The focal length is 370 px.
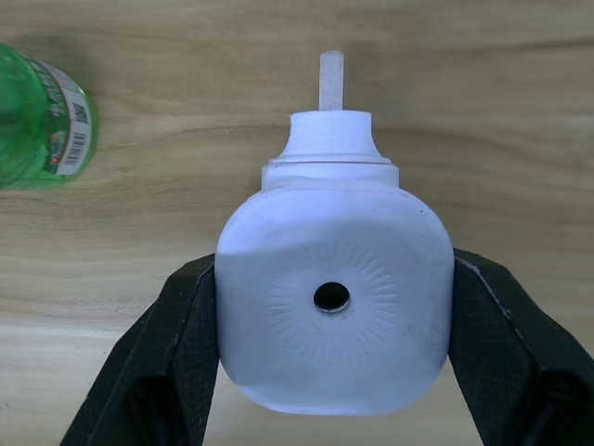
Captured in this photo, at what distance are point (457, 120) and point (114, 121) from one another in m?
0.122

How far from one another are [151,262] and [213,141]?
0.170ft

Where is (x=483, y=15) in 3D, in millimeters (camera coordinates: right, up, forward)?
(62, 69, 118)

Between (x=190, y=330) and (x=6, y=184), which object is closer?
(x=190, y=330)

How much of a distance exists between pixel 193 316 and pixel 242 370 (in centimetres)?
2.4

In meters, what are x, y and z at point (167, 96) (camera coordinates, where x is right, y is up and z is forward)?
(-0.047, 0.046, 0.129)

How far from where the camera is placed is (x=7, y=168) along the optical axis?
106 millimetres

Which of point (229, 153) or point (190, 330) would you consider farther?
point (229, 153)

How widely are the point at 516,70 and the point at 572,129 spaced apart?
1.11 inches

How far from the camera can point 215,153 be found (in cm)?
13.0

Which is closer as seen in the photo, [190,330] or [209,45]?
[190,330]

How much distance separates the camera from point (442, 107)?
12.3cm

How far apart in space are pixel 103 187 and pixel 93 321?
5.5 cm

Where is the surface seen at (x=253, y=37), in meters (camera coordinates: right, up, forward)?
(-0.015, 0.065, 0.124)

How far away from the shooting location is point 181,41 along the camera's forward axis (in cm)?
12.6

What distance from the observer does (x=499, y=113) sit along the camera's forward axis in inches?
4.81

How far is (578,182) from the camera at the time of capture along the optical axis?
124mm

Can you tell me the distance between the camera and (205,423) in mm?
76

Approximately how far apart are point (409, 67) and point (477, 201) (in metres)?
0.052

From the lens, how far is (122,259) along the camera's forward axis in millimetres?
138

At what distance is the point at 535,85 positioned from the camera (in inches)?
4.75
